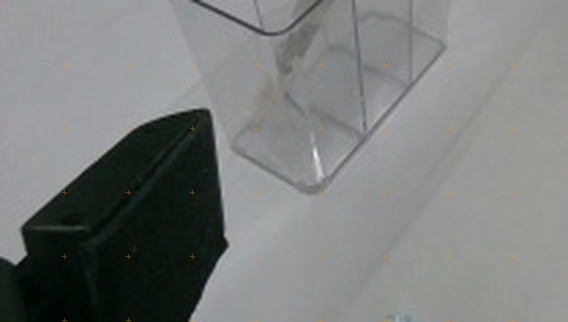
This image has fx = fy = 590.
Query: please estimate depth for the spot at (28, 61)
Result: Roughly 0.382m from the viewpoint.
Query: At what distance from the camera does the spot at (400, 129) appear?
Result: About 0.301m.
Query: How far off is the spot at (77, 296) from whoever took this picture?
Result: 0.074m, roughly.
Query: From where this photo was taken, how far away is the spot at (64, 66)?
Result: Maybe 0.375m.
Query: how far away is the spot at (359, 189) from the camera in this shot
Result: The camera is 0.284m from the spot at (359, 189).
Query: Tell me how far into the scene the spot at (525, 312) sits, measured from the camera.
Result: I'd say 0.231m.
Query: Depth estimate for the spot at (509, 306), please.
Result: That's 0.233m.
